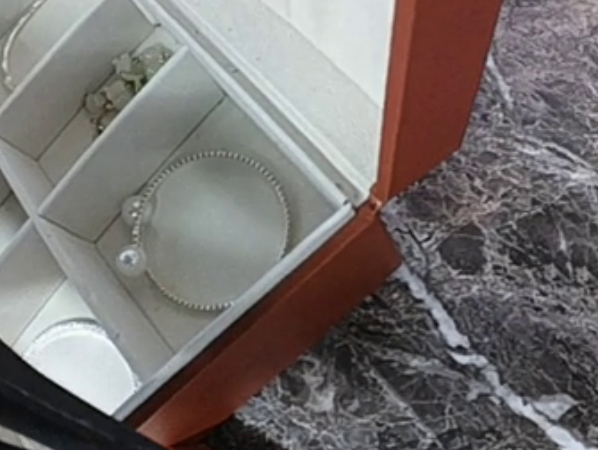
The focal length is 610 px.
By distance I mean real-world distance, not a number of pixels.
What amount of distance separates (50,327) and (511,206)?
17.6 cm

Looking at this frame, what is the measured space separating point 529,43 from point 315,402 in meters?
0.15

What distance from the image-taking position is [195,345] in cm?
15.0

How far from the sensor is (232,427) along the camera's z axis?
20.1cm

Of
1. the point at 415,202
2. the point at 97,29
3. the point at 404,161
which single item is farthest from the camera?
the point at 97,29

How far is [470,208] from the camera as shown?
202 mm

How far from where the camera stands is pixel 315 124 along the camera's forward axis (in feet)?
0.52

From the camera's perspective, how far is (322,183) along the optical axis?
0.15 metres

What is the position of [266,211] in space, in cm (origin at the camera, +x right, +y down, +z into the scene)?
(-1.1, -0.5, 21.4)

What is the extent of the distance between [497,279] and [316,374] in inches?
2.65

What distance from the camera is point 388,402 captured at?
7.51 inches

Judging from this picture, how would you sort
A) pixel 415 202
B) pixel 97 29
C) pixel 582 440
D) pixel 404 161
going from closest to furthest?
pixel 404 161 → pixel 582 440 → pixel 415 202 → pixel 97 29

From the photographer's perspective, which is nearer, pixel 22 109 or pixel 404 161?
pixel 404 161

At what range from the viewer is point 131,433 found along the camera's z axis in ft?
0.36

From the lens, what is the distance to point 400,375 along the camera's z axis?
19.2 centimetres

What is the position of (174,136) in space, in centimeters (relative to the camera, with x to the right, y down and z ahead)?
(-4.7, -3.3, 22.4)

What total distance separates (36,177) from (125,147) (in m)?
0.05

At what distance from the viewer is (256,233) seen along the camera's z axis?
8.39 inches

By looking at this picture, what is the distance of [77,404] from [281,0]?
0.12 metres

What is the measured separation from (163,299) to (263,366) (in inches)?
2.05

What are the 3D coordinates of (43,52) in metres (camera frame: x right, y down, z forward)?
(-0.122, -0.082, 0.268)

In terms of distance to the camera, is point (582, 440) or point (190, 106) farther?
point (190, 106)

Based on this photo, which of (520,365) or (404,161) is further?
(520,365)
